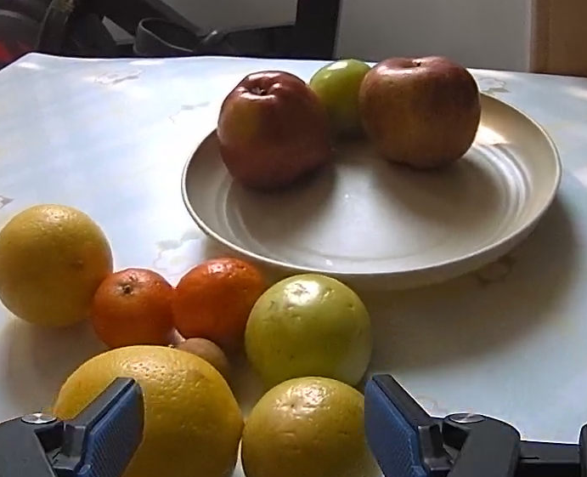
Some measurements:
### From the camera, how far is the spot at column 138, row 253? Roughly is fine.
approximately 33cm

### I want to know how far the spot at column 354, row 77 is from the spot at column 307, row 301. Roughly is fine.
approximately 18cm

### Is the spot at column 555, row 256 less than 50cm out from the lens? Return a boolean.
true

